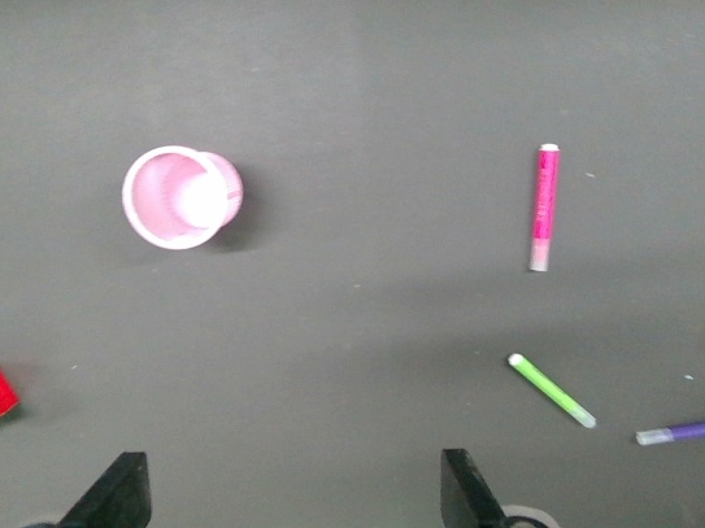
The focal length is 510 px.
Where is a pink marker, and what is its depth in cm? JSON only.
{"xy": [548, 157], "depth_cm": 52.0}
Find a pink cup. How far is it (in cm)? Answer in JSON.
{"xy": [182, 191], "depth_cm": 52.9}
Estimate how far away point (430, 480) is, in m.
0.625
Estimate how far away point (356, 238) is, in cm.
54.9
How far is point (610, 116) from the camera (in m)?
0.516
